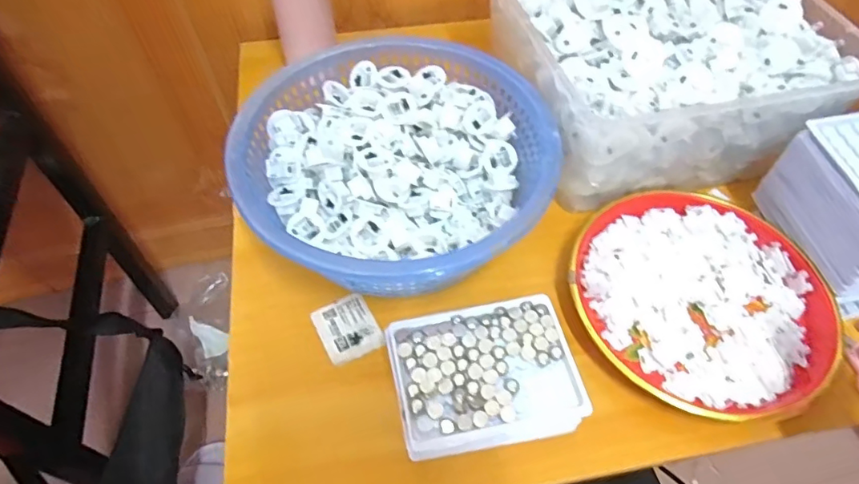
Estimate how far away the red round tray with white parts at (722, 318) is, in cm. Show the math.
Edge pixels: (574, 304), (839, 306)
Actual size ≈ 23.4 cm
Size in the image = √((839 − 574)² + (306 − 304)²) = 265 px
Focal length ≈ 520 px
Depth = focal length × actual size / size in the image = 520 × 23.4 / 265 = 45.9 cm
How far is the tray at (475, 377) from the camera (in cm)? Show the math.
Edge pixels: (397, 394), (574, 360)
Actual size ≈ 13.3 cm
Size in the image = √((574 − 397)² + (394 − 360)²) = 180 px
Depth = focal length × actual size / size in the image = 520 × 13.3 / 180 = 38.4 cm
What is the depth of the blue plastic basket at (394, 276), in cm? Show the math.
Edge pixels: (225, 159), (563, 159)
Actual size ≈ 30.9 cm
Size in the image = 563 − 225 = 338 px
Depth = focal length × actual size / size in the image = 520 × 30.9 / 338 = 47.5 cm
